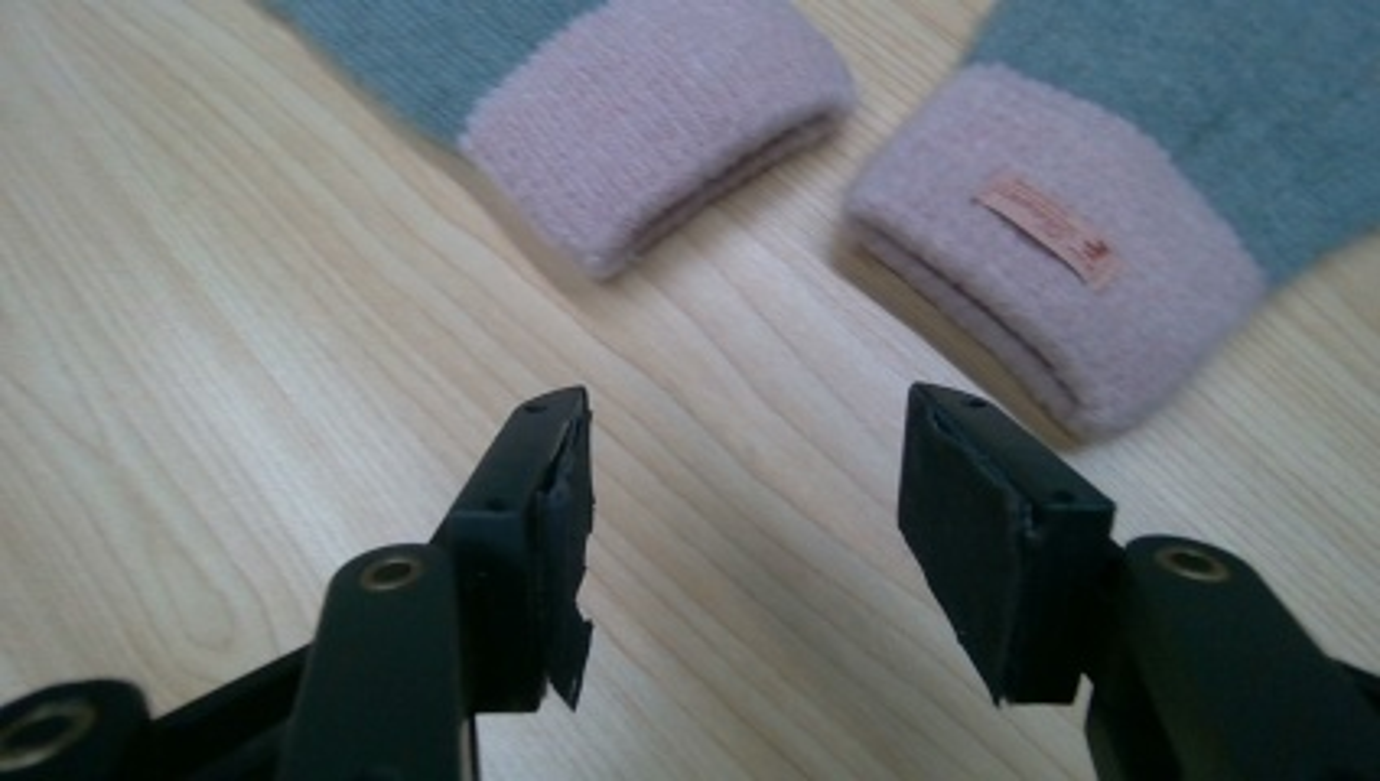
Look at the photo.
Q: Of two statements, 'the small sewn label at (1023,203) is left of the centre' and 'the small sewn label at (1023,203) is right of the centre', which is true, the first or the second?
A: the second
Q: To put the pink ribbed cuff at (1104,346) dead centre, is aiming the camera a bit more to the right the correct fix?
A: yes
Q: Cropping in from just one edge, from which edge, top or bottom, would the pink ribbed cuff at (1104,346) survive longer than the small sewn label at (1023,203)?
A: top
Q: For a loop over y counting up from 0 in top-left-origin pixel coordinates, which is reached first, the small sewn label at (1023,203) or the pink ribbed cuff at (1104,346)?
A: the small sewn label
